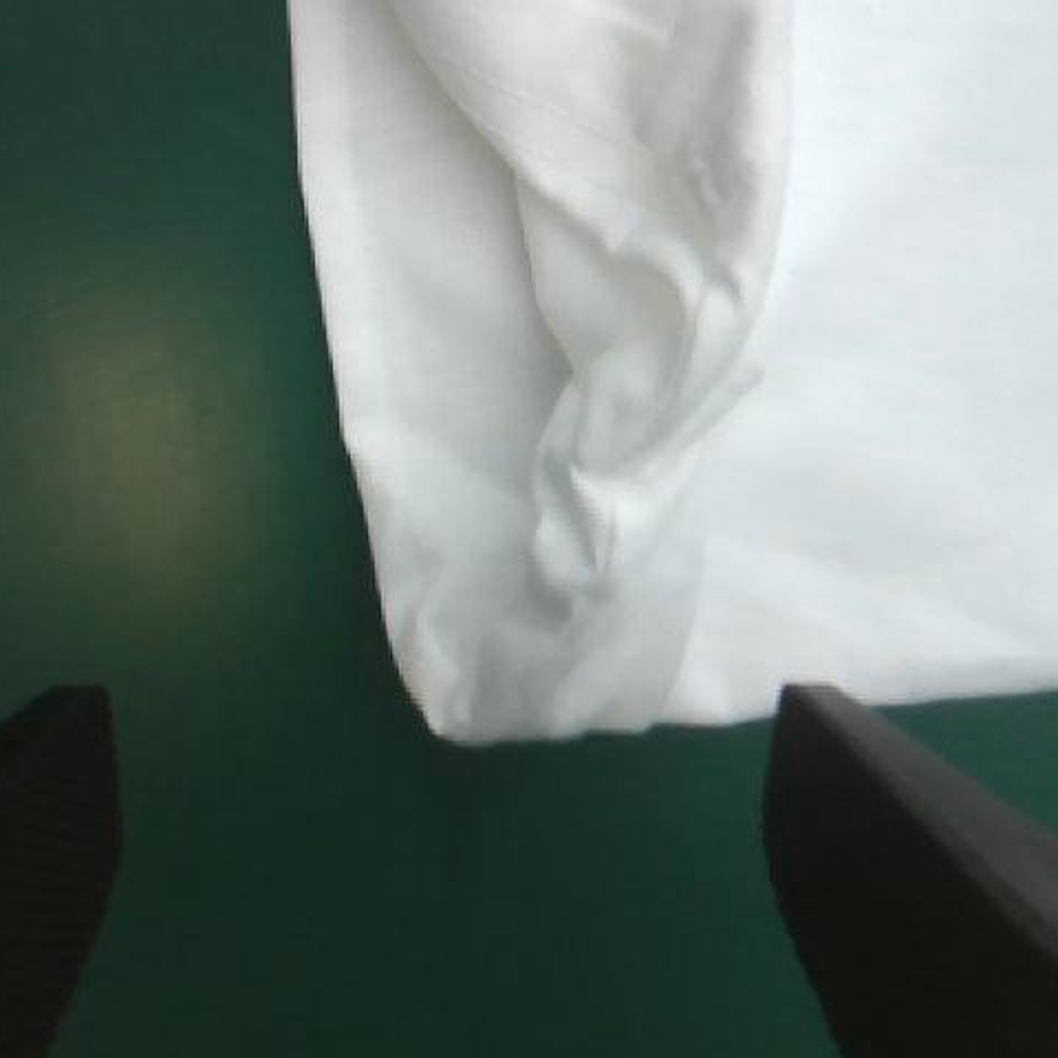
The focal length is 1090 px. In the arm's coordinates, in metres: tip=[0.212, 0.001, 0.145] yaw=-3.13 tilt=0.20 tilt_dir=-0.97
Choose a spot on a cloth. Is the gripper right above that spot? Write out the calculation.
Cloth: at (631, 534)
Going straight down, the gripper lands at: (485, 598)
Error right in the picture ≈ 0.022 m
Error up in the picture ≈ 0.016 m
Picture right, in the arm's axes = (cos(yaw), sin(yaw)) = (cos(-3.13), sin(-3.13)) = (-1.000, -0.012)
Picture up, in the arm's axes = (-sin(yaw), cos(yaw)) = (0.012, -1.000)
Move = error right · picture right + error up · picture up = 0.022 · (-1.000, -0.012) + 0.016 · (0.012, -1.000) = (-0.022, -0.016) m
Target = tip + move = (0.212, 0.001) + (-0.022, -0.016) = (0.190, -0.015) m
Length of the move = √((-0.022)² + (-0.016)²) = 0.027 m
Lined up (within 0.02 m)? 0.027 ≥ 0.02, so no
